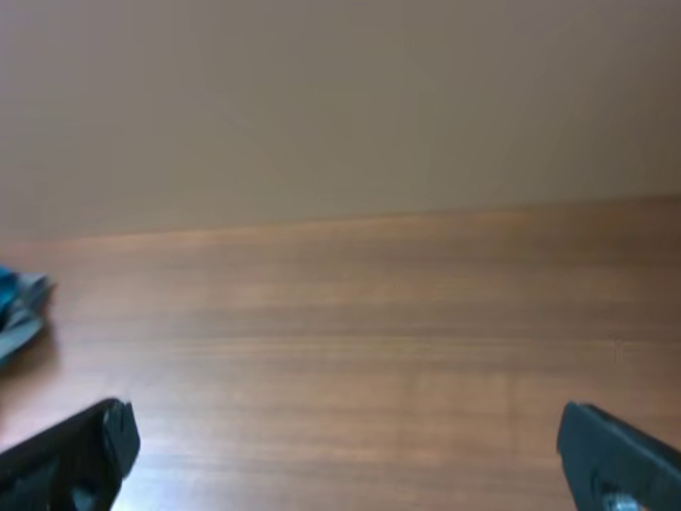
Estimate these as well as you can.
depth from camera for pixel (237,303)
(Unit: inches)
25.0 inches
Estimate how far from the lens pixel (230,317) is. (Unit: inches)
24.3 inches
Is pixel (159,178) set back farther from the camera than pixel (569,29)? Yes or no?
yes
